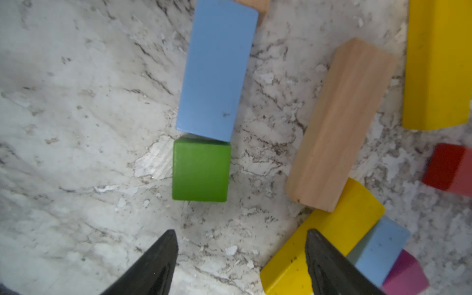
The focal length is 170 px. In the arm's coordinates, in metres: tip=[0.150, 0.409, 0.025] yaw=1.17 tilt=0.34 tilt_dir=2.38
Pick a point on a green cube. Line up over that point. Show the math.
Green cube: at (200, 170)
Spot straight below the gripper: (234, 222)
Offset right in the image ≈ -0.020 m
Offset up in the image ≈ 0.040 m
Image right, in the arm's axes = (cos(yaw), sin(yaw)) = (cos(1.17), sin(1.17)) = (0.390, 0.921)
Image up, in the arm's axes = (-sin(yaw), cos(yaw)) = (-0.921, 0.390)
Move = offset right * image right + offset up * image up = -0.020 * (0.390, 0.921) + 0.040 * (-0.921, 0.390) = (-0.045, -0.003) m
New position = tip + move = (0.150, 0.409) + (-0.045, -0.003) = (0.105, 0.406) m
Length of the move = sqrt((-0.045)^2 + (-0.003)^2) = 0.045 m
Already lined up (within 0.02 m)? 0.045 >= 0.02, so no
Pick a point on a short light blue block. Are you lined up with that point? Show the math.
Short light blue block: at (380, 242)
Spot straight below the gripper: (234, 222)
Offset right in the image ≈ 0.097 m
Offset up in the image ≈ -0.011 m
Image right, in the arm's axes = (cos(yaw), sin(yaw)) = (cos(1.17), sin(1.17)) = (0.390, 0.921)
Image up, in the arm's axes = (-sin(yaw), cos(yaw)) = (-0.921, 0.390)
Move = offset right * image right + offset up * image up = 0.097 * (0.390, 0.921) + (-0.011) * (-0.921, 0.390) = (0.048, 0.085) m
New position = tip + move = (0.150, 0.409) + (0.048, 0.085) = (0.198, 0.494) m
Length of the move = sqrt(0.048^2 + 0.085^2) = 0.098 m
Lined up (within 0.02 m)? 0.098 >= 0.02, so no
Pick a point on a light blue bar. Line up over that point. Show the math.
Light blue bar: at (217, 69)
Spot straight below the gripper: (234, 222)
Offset right in the image ≈ -0.012 m
Offset up in the image ≈ 0.086 m
Image right, in the arm's axes = (cos(yaw), sin(yaw)) = (cos(1.17), sin(1.17)) = (0.390, 0.921)
Image up, in the arm's axes = (-sin(yaw), cos(yaw)) = (-0.921, 0.390)
Move = offset right * image right + offset up * image up = -0.012 * (0.390, 0.921) + 0.086 * (-0.921, 0.390) = (-0.084, 0.022) m
New position = tip + move = (0.150, 0.409) + (-0.084, 0.022) = (0.066, 0.431) m
Length of the move = sqrt((-0.084)^2 + 0.022^2) = 0.087 m
Already lined up (within 0.02 m)? 0.087 >= 0.02, so no
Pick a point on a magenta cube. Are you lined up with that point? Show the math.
Magenta cube: at (406, 275)
Spot straight below the gripper: (234, 222)
Offset right in the image ≈ 0.123 m
Offset up in the image ≈ -0.038 m
Image right, in the arm's axes = (cos(yaw), sin(yaw)) = (cos(1.17), sin(1.17)) = (0.390, 0.921)
Image up, in the arm's axes = (-sin(yaw), cos(yaw)) = (-0.921, 0.390)
Move = offset right * image right + offset up * image up = 0.123 * (0.390, 0.921) + (-0.038) * (-0.921, 0.390) = (0.083, 0.098) m
New position = tip + move = (0.150, 0.409) + (0.083, 0.098) = (0.233, 0.507) m
Length of the move = sqrt(0.083^2 + 0.098^2) = 0.128 m
Lined up (within 0.02 m)? 0.128 >= 0.02, so no
